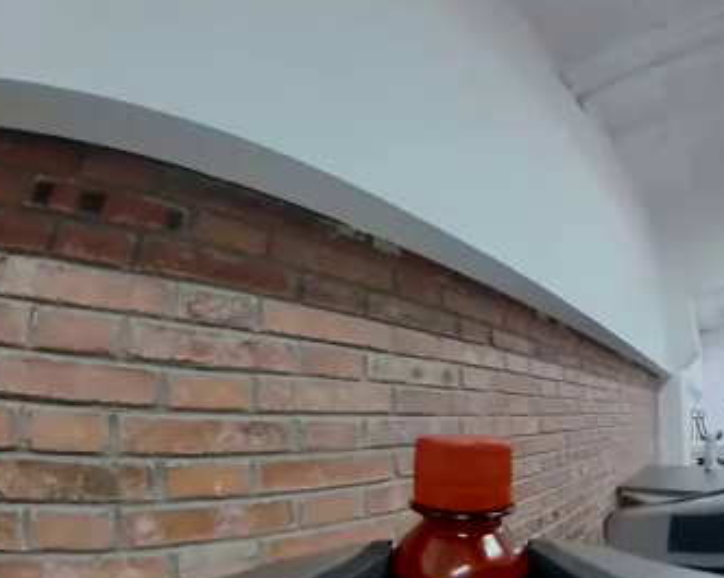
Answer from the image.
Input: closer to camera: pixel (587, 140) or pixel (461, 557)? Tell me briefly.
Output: Pixel (461, 557) sits closer.
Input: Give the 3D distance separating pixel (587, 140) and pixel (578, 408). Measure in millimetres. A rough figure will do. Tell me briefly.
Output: Roughly 1411 mm.
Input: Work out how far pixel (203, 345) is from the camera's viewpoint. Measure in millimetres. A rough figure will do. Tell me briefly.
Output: Depth: 460 mm.
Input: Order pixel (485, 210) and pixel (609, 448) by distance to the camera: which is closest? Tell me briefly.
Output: Pixel (485, 210), I think.
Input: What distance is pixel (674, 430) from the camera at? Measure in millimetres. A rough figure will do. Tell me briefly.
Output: I'd say 1667 mm.
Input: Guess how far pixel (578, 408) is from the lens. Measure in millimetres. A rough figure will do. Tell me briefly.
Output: 987 mm from the camera.
